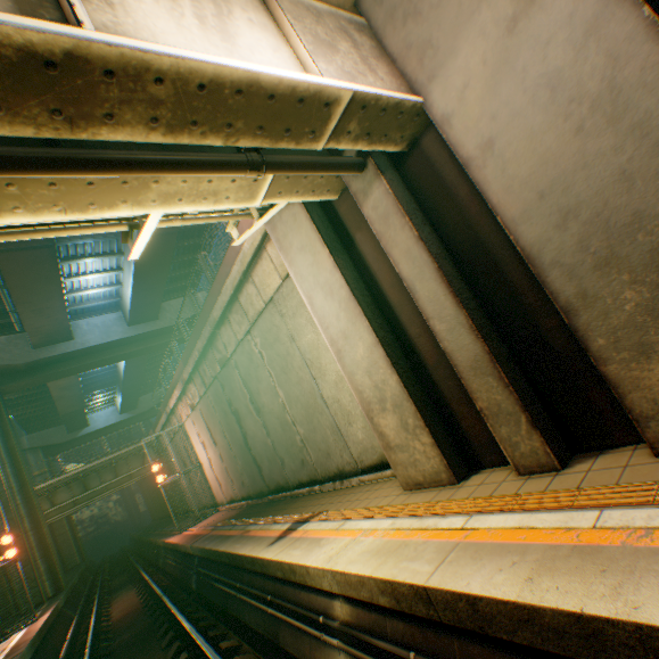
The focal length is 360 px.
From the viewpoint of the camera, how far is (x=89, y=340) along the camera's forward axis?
82.7 feet

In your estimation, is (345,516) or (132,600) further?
(132,600)

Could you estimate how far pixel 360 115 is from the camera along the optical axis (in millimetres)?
3658

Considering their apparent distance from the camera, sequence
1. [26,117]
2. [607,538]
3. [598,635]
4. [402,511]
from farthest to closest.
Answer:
[402,511]
[607,538]
[26,117]
[598,635]

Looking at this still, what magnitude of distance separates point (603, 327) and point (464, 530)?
2420 mm

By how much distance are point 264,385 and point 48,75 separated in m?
9.35

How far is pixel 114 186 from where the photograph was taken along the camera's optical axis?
3.61m

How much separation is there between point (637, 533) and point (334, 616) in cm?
392

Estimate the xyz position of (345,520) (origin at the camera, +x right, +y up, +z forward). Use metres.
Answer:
(0.28, -3.22, 6.08)

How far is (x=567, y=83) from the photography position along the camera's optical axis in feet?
9.73

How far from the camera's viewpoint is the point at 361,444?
795 centimetres

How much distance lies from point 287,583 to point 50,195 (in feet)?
21.0

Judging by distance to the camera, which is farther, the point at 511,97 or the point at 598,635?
the point at 511,97

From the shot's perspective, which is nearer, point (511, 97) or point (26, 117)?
point (26, 117)

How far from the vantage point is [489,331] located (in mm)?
4290

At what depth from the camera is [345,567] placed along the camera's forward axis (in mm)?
4383

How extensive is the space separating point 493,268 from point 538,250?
75 centimetres

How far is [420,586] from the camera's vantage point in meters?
3.25

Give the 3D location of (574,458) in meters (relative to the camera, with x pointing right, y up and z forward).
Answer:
(2.73, -1.43, 3.95)

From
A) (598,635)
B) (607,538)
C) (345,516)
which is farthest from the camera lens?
(345,516)

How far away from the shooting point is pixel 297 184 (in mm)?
5018

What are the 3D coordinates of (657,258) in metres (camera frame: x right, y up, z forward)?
(2.60, 0.56, 2.82)

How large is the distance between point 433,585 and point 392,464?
295cm
